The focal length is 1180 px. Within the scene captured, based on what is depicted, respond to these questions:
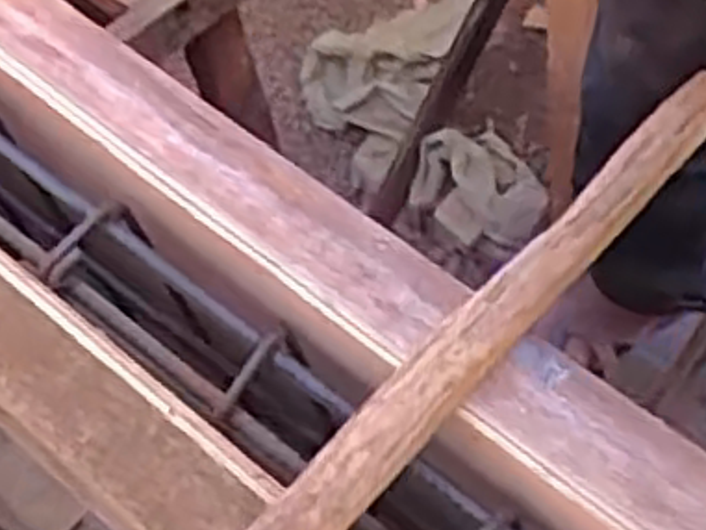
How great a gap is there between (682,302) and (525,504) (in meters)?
0.445

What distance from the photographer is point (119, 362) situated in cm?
70.4

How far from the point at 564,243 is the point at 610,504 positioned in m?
0.156

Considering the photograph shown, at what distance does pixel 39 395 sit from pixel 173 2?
0.795m

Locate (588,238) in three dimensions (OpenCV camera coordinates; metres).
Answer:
(0.138, -0.016, 0.686)

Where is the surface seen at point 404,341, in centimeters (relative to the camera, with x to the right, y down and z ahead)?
(3.0, 4.5, 68.5)

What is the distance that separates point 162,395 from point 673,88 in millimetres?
366

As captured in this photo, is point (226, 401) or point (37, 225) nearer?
point (226, 401)

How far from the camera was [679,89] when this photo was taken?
734mm

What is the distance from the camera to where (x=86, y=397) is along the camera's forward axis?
697mm

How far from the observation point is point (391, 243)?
0.724 m

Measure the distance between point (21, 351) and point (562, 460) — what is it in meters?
0.326

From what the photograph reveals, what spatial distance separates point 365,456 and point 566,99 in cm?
41.2

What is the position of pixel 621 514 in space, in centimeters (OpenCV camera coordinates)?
(14.3, 13.3, 61.3)

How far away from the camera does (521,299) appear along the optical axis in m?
0.671

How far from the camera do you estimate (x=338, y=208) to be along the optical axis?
29.23 inches

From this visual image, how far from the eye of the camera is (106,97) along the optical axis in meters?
0.828

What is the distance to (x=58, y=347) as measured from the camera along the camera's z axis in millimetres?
720

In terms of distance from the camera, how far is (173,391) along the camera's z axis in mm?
696
